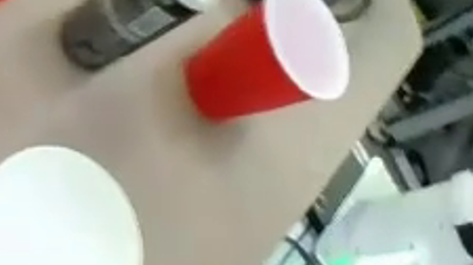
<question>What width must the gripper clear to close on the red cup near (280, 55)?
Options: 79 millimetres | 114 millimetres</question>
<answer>79 millimetres</answer>
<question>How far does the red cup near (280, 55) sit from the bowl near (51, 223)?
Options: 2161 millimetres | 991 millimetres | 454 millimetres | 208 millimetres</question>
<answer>208 millimetres</answer>
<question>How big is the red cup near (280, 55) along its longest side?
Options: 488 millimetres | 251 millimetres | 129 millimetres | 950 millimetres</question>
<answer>129 millimetres</answer>
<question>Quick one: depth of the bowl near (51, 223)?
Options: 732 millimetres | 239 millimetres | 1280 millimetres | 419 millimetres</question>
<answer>419 millimetres</answer>
